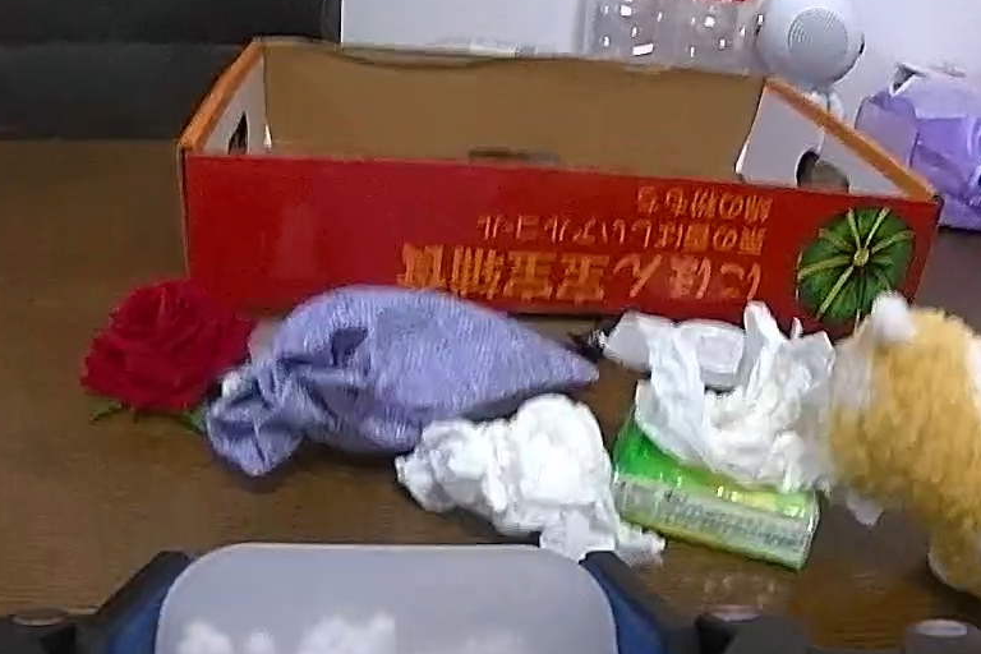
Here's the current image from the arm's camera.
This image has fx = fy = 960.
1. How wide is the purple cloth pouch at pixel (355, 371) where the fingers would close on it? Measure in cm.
5.2
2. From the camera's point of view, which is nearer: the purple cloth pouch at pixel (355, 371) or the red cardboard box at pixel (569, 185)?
purple cloth pouch
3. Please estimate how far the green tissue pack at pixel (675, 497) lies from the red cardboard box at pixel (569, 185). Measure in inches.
5.6
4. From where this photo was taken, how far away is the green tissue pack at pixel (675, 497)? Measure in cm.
26.0
